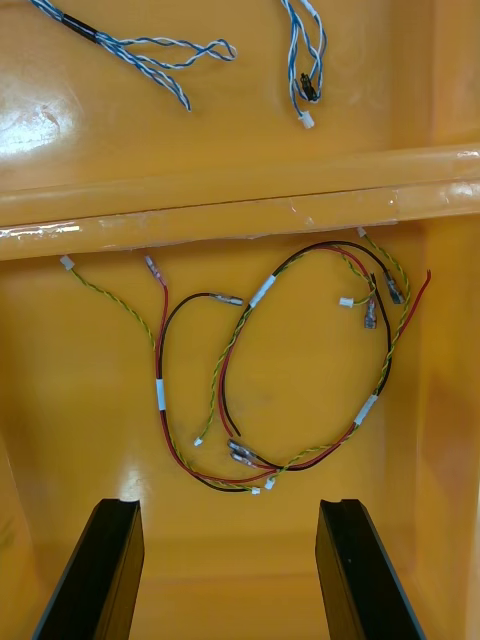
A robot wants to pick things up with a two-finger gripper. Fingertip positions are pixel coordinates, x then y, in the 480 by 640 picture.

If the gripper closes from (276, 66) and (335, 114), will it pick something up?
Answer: No

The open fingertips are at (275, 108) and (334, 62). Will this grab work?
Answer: Yes

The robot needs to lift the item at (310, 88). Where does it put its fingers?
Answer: [[281, 122], [332, 58]]

